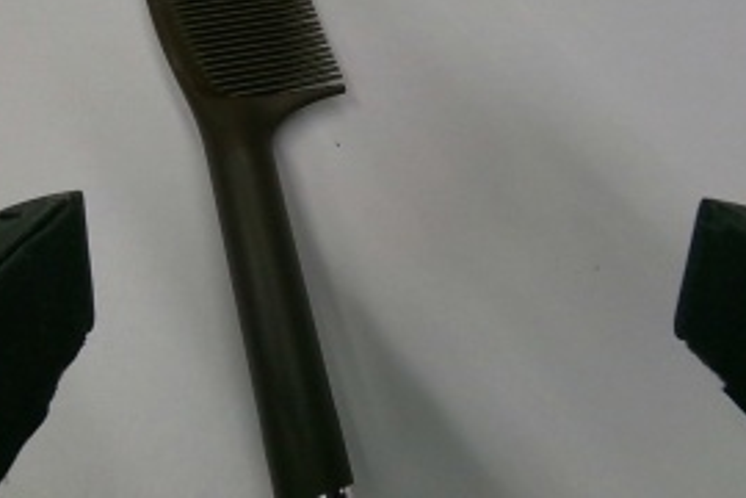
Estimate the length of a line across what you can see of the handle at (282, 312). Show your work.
Actual span ≈ 1.8 cm
Edge pixels: (241, 322), (308, 307)
Apparent span = √((308 - 241)² + (322 - 307)²) = 69 px
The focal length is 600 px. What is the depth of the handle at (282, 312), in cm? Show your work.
Depth = focal length · actual span / apparent span = 600 · 1.8 / 69 = 15.7 cm
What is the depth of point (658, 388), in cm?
15.9
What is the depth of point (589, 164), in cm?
18.0
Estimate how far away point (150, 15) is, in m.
0.192
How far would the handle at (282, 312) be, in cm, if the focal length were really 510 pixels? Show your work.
Depth = focal length · actual span / apparent span = 510 · 1.8 / 69 = 13.3 cm
